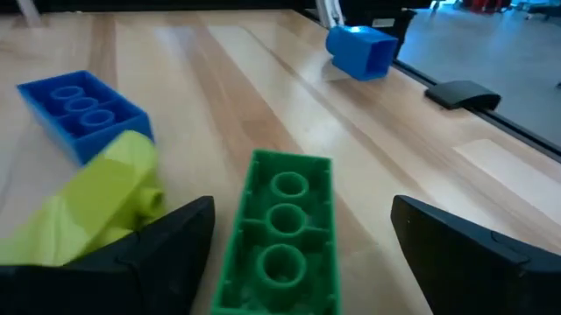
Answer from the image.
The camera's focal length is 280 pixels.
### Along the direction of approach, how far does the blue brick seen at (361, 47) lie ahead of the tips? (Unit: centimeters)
13.8

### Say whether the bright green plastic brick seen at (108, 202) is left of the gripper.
yes

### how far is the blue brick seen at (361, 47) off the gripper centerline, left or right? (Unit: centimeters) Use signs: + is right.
5.0

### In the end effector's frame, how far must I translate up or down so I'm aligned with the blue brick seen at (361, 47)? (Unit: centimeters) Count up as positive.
6.3

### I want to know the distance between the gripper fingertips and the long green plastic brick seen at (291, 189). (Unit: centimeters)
1.5

